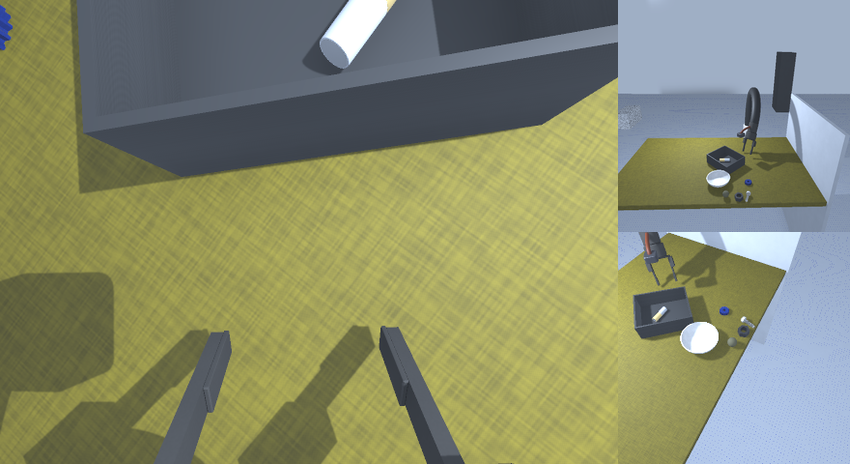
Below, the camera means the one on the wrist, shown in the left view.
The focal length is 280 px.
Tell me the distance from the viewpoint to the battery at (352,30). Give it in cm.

13

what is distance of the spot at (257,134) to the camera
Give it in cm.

12

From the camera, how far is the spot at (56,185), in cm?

17

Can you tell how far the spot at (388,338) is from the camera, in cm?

12

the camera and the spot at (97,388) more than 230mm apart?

no

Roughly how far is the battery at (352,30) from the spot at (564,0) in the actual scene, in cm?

8

